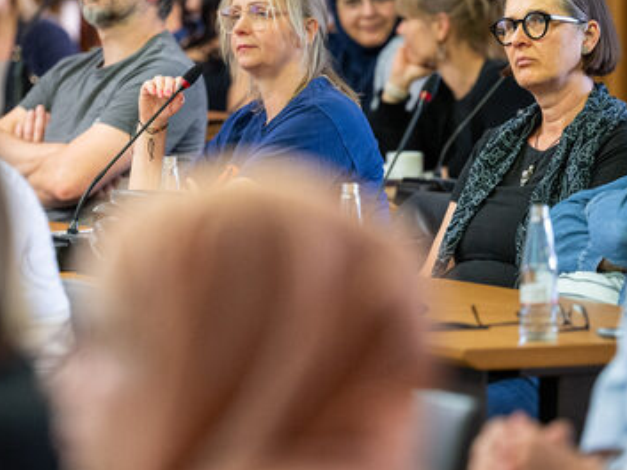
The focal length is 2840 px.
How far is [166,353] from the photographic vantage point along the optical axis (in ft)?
5.57

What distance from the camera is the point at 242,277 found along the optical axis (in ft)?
5.52

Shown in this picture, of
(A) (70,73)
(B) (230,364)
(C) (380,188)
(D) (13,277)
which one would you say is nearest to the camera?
(B) (230,364)

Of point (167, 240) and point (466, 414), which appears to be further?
point (466, 414)

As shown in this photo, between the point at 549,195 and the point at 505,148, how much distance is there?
475 millimetres

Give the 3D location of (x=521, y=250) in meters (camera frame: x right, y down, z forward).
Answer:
(0.51, 0.04, 7.01)

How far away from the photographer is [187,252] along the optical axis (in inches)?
67.1

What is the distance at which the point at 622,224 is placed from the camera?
20.0 ft

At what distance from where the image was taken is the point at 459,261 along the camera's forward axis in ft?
24.7

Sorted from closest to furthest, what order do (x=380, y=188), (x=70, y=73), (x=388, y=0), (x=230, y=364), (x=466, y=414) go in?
(x=230, y=364) → (x=466, y=414) → (x=380, y=188) → (x=70, y=73) → (x=388, y=0)

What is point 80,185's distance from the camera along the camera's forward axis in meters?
8.51

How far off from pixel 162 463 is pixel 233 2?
6574 mm

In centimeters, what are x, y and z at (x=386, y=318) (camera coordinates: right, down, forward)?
(4, 5, 171)

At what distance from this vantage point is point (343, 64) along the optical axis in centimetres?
1320

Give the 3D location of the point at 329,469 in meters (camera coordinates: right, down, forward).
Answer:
(0.01, 0.14, 1.71)

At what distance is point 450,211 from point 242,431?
20.2 ft

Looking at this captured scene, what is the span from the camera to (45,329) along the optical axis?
5004mm

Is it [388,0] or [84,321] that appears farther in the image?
[388,0]

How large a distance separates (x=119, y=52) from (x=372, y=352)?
765cm

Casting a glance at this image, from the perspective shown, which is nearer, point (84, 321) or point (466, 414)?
point (466, 414)

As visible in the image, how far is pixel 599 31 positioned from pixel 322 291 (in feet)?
19.3

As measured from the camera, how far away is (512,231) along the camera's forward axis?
7.22 m

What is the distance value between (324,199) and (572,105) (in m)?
5.58
